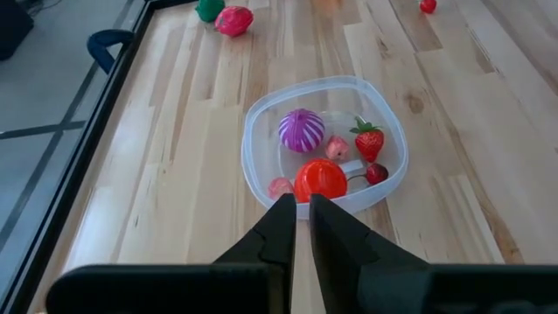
Do you think point column 227, row 212 or point column 195, row 31 is closer to the camera? Answer: point column 227, row 212
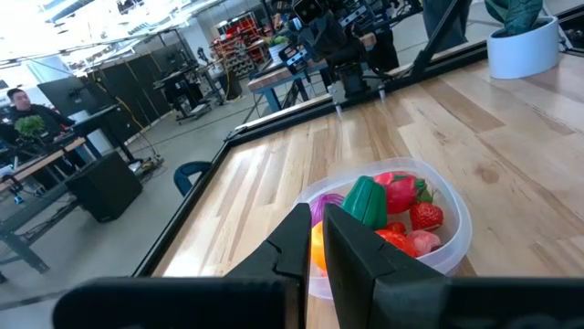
Do you think point column 392, row 192 or point column 13, row 187 is closer to the camera? Answer: point column 392, row 192
